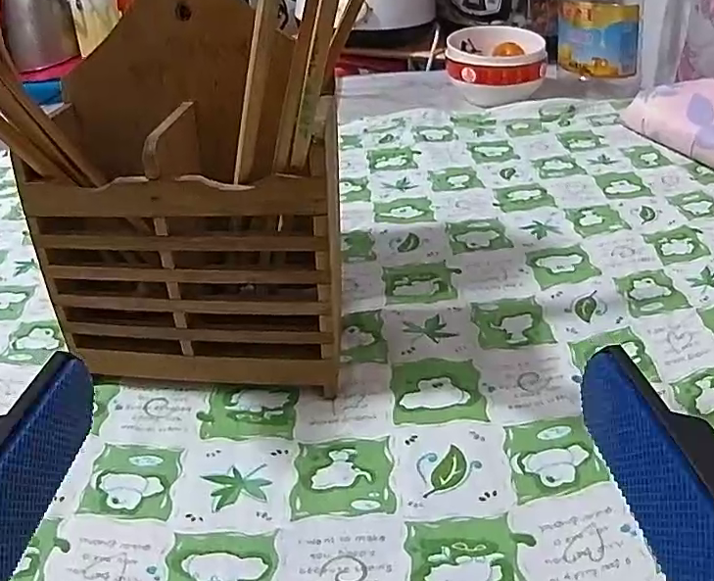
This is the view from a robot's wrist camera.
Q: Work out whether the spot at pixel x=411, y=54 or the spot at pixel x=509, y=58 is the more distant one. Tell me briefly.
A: Farther: the spot at pixel x=411, y=54
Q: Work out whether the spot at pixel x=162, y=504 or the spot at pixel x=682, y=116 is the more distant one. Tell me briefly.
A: Farther: the spot at pixel x=682, y=116
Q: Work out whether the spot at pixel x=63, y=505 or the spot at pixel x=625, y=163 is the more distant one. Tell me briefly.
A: Farther: the spot at pixel x=625, y=163
